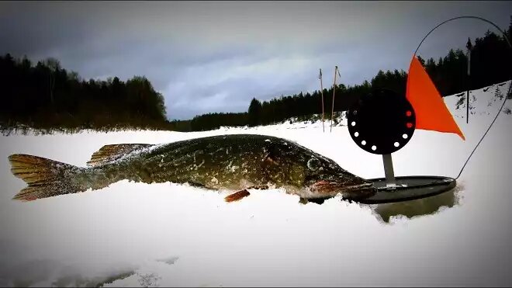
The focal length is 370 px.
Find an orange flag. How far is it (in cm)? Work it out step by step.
Location: (428, 102)
Endpoints: (410, 61), (462, 139)
Span in pixels = √((462 - 410)² + (139 - 61)²) = 94 px
Actual span ≈ 19.2 cm
Depth = focal length × actual span / span in pixels = 370 × 19.2 / 94 = 75.6 cm
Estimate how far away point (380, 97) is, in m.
0.69
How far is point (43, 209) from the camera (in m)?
0.72
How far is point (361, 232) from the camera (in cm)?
61.1
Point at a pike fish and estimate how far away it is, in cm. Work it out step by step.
Location: (198, 168)
Endpoints: (12, 168), (371, 184)
Span in pixels = √((371 - 12)² + (184 - 168)²) = 359 px
Actual span ≈ 69.6 cm
Depth = focal length × actual span / span in pixels = 370 × 69.6 / 359 = 71.7 cm
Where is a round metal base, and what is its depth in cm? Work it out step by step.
Location: (409, 189)
Endpoints: (358, 201), (455, 182)
Span in pixels = √((455 - 358)² + (201 - 182)²) = 99 px
Actual span ≈ 17.4 cm
Depth = focal length × actual span / span in pixels = 370 × 17.4 / 99 = 65.0 cm
